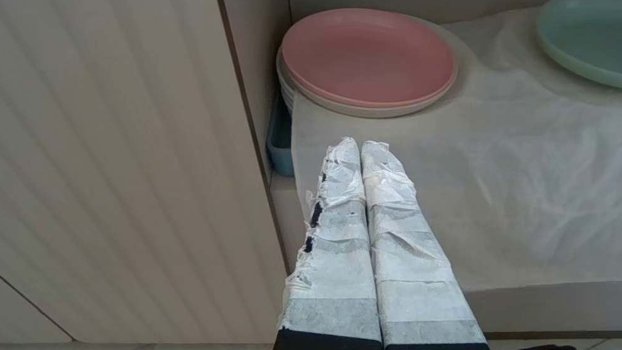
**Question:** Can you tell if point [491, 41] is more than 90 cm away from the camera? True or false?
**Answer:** False

